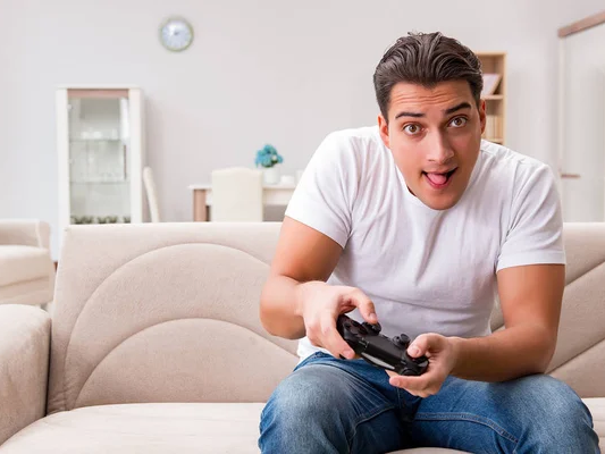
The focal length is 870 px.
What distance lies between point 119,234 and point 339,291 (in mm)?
832

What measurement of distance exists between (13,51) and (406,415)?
5988 millimetres

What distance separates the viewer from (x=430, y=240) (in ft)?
5.10

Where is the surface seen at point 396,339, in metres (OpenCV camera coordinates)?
(0.13, 0.16, 1.22)

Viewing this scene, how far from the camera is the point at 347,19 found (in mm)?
6752

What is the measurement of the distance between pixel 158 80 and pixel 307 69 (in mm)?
1148

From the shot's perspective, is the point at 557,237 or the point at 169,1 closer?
the point at 557,237

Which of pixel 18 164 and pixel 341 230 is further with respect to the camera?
pixel 18 164

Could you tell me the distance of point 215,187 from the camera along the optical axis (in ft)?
17.5

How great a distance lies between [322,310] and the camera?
1.24 m

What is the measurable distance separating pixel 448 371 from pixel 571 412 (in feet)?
0.68

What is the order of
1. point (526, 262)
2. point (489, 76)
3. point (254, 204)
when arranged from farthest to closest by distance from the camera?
point (489, 76), point (254, 204), point (526, 262)

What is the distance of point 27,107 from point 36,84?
0.62 feet

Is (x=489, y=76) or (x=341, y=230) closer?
(x=341, y=230)

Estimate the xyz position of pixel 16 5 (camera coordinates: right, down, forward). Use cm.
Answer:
(-219, -170, 670)

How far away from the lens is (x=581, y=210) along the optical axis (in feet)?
21.0

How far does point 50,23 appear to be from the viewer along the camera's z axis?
22.0 feet

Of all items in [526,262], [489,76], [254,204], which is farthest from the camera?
[489,76]

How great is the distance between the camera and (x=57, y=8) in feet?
22.0

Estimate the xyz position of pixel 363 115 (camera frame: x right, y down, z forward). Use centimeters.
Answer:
(48, -87, 679)

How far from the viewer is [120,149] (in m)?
6.52

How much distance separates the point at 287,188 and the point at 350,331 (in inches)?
170

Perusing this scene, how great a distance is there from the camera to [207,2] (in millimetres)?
6704
